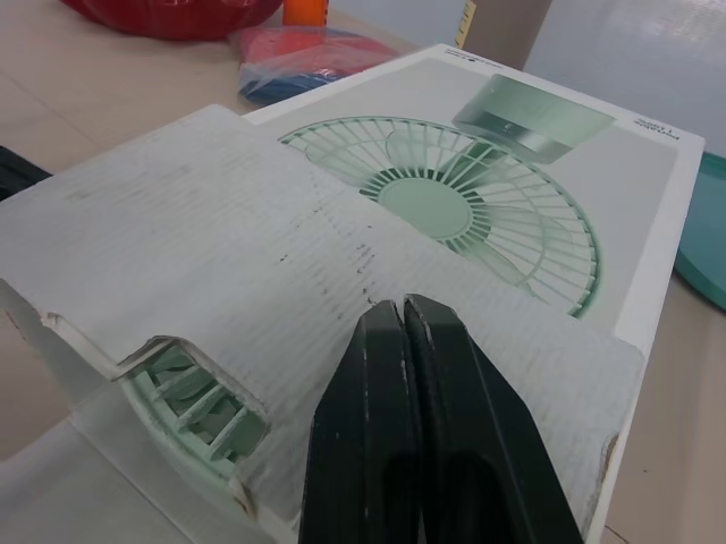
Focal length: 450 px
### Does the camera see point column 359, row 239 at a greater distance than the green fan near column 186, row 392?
yes

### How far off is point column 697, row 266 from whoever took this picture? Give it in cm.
26.0 centimetres.

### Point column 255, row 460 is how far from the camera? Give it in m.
0.078 metres, roughly.

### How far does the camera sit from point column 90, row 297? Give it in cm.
About 9.7 centimetres.

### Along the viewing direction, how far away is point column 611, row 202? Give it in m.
About 0.153 metres.

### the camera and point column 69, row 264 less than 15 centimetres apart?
yes

